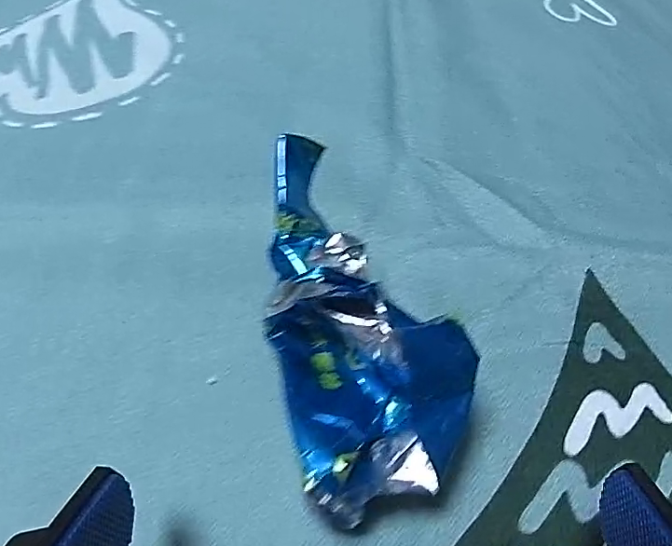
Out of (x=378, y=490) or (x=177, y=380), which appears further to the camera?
(x=177, y=380)

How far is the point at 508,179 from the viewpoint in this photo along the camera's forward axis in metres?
0.196

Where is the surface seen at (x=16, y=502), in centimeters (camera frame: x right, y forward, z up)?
(-8.8, 13.0, -6.0)

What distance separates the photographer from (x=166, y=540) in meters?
0.126

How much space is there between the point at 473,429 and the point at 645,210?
0.111m

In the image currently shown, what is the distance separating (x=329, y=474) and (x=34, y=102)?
220 mm

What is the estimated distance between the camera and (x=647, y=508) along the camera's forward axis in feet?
0.296

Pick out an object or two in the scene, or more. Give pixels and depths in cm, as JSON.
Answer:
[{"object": "crumpled blue foil wrapper", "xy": [358, 364], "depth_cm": 12.9}]

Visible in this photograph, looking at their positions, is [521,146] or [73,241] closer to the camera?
[73,241]

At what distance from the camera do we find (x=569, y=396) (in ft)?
0.483

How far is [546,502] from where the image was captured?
13.0 cm

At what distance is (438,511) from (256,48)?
207mm

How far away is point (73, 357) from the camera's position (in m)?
0.157

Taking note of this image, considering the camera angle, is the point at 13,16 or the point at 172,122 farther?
the point at 13,16

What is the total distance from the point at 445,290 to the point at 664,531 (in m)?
0.099

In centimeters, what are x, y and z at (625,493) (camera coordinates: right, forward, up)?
(5.9, 10.1, -4.5)

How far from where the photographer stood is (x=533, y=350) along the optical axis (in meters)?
0.156

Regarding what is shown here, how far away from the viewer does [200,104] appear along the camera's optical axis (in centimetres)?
22.3
